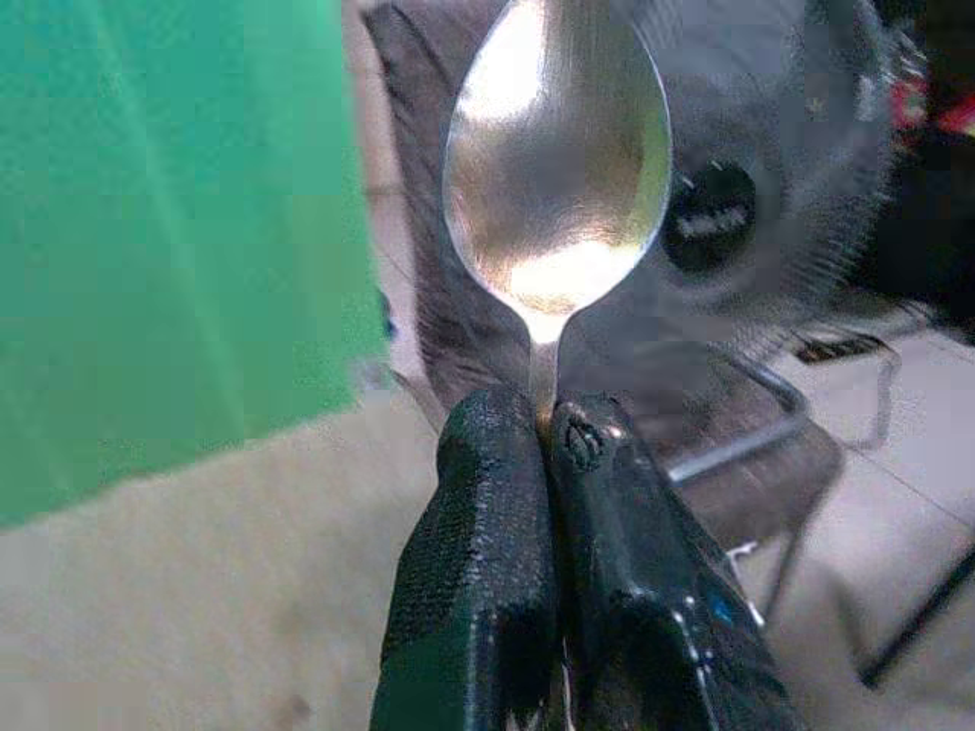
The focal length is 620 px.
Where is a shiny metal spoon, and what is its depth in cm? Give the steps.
Location: (556, 169)
Opposite edges: (447, 218), (661, 218)
Size in the image = 661 − 447 = 214 px
Actual size ≈ 4.1 cm
Distance from the camera = focal length × actual size / size in the image = 620 × 4.1 / 214 = 11.9 cm
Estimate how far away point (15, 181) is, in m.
0.20
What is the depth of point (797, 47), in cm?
49.0
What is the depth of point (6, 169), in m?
0.20
